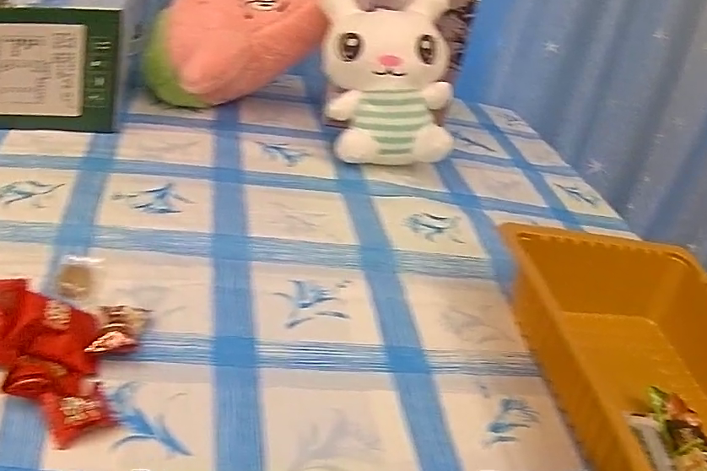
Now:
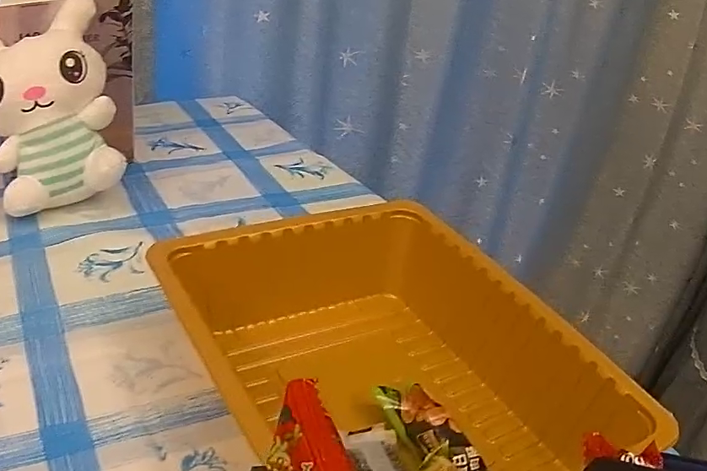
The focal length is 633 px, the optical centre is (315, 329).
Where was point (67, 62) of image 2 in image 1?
[423, 44]
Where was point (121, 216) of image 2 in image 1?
[435, 189]
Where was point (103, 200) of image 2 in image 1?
[417, 170]
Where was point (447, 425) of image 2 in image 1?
[699, 428]
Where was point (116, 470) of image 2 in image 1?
[449, 395]
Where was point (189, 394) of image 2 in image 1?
[505, 352]
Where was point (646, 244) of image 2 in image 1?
out of view
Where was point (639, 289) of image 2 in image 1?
out of view
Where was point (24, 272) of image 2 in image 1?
[357, 212]
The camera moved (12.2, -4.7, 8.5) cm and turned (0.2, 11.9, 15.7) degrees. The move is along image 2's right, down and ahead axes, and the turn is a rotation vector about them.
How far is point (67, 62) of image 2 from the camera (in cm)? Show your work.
Match in image 1: (423, 44)
Lens distortion: too large to triangulate
Depth by eye: about 47.9 cm
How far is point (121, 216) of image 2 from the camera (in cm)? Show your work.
Match in image 1: (435, 189)
Lens distortion: too large to triangulate
Depth by eye: about 53.5 cm
